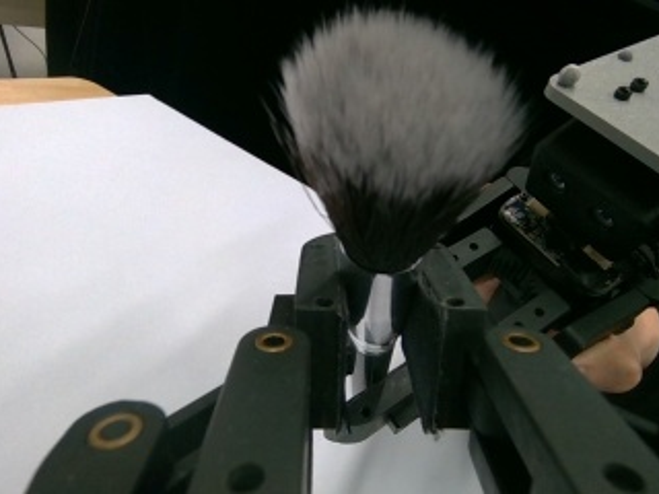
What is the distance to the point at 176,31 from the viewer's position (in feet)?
4.035

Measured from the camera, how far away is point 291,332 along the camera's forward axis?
73mm

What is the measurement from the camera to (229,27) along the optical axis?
3.784 ft

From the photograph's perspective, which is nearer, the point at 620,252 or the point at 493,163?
the point at 493,163

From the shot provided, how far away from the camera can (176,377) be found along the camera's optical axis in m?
0.240

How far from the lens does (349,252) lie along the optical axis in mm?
82

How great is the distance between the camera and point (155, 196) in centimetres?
37.6

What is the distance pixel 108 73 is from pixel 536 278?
1.465 metres

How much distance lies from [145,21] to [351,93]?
144.8 cm

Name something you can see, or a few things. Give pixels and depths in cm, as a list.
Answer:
- makeup brush (398, 155): 6.6 cm

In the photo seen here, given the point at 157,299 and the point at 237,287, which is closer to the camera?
the point at 157,299

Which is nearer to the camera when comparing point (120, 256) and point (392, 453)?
point (392, 453)

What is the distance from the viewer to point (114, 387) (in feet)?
0.727

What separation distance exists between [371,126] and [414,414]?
4.07 inches

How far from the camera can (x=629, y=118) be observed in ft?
0.425

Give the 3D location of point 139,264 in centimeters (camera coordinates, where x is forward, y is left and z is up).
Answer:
(30.2, 13.0, -1.2)

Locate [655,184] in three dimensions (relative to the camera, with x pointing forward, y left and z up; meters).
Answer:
(0.134, -0.098, 0.019)

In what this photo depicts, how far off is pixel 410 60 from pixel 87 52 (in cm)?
148.3
